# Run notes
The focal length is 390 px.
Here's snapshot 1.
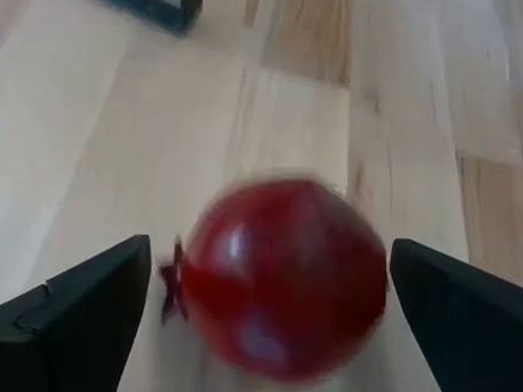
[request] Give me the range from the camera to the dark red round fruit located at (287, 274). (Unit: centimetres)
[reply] about 7.5 cm
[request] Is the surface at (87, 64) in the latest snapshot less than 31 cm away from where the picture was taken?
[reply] yes
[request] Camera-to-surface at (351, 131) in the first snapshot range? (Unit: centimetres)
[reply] about 15.3 cm
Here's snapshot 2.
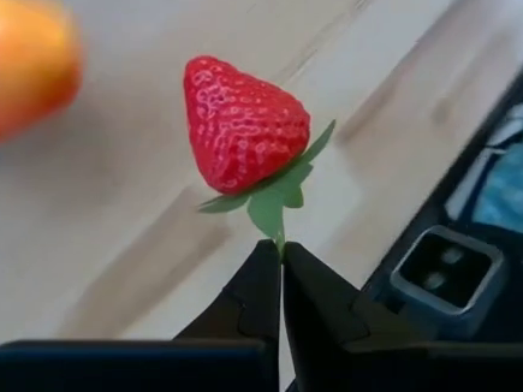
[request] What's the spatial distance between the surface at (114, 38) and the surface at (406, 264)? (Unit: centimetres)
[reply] about 19.7 cm
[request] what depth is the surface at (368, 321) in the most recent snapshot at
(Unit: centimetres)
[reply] about 6.3 cm
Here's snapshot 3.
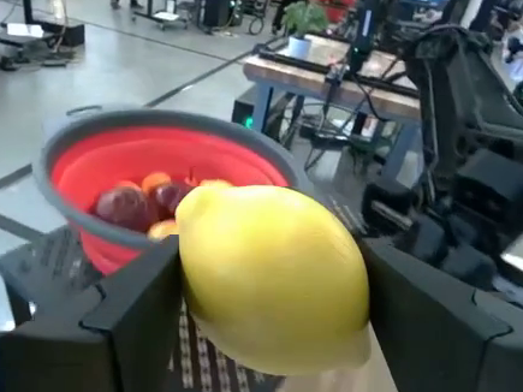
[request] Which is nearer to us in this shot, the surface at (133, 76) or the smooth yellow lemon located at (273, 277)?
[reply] the smooth yellow lemon located at (273, 277)
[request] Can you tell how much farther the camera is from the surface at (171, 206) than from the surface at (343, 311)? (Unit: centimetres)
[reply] about 22.7 cm
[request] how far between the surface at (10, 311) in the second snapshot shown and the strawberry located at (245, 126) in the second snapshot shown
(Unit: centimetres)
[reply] about 9.4 cm
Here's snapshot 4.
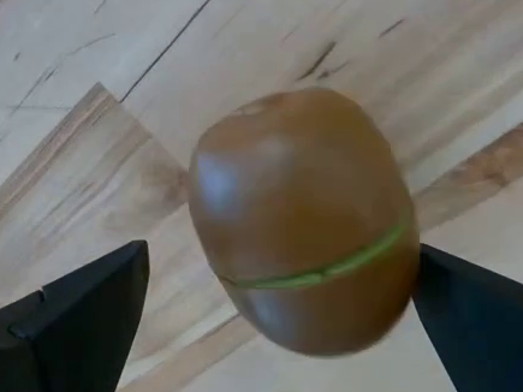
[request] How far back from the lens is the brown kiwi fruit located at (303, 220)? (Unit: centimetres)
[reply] about 8.4 cm
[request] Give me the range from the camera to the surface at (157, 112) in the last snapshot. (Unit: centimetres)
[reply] about 11.0 cm
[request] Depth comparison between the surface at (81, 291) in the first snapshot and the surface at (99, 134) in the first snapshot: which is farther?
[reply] the surface at (99, 134) in the first snapshot
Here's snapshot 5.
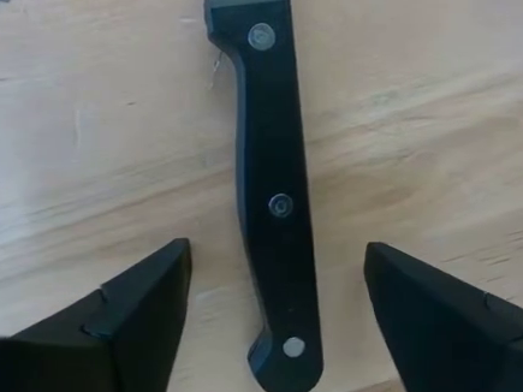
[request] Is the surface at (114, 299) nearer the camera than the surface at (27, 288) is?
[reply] yes
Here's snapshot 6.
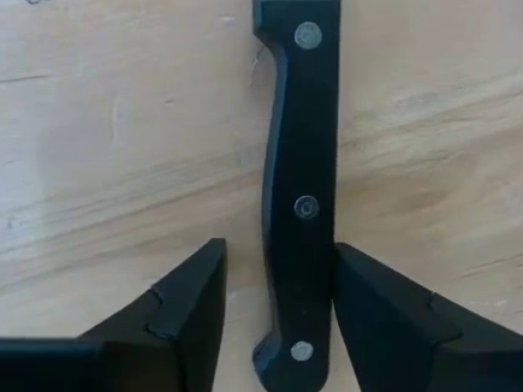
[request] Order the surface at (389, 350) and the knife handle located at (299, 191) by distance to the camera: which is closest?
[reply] the surface at (389, 350)
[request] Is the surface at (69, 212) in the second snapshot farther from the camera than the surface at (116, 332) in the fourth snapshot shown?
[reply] yes
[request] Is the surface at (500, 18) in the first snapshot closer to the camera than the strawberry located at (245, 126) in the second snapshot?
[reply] no
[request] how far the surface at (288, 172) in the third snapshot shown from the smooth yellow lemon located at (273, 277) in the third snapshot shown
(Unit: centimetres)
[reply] about 25.1 cm
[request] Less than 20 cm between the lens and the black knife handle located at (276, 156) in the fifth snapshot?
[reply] yes
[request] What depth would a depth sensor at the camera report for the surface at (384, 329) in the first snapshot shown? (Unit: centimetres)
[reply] about 11.9 cm
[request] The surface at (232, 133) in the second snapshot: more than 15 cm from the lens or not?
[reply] no
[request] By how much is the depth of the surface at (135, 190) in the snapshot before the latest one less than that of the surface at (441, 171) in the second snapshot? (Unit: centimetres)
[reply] 17.3 cm
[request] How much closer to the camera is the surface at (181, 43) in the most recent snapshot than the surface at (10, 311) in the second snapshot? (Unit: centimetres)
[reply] 2.7 cm
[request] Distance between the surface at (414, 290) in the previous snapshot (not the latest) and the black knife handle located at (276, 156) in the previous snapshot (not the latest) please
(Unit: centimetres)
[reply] about 4.0 cm
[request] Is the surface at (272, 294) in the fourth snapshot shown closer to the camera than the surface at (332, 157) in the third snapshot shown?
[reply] yes
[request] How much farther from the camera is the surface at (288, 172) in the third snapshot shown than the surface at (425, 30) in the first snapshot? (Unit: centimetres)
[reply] 13.8 cm
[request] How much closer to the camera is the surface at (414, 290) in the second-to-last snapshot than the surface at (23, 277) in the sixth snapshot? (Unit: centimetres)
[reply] 2.0 cm
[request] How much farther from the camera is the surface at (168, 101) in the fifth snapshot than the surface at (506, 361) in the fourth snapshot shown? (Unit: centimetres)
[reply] 2.3 cm
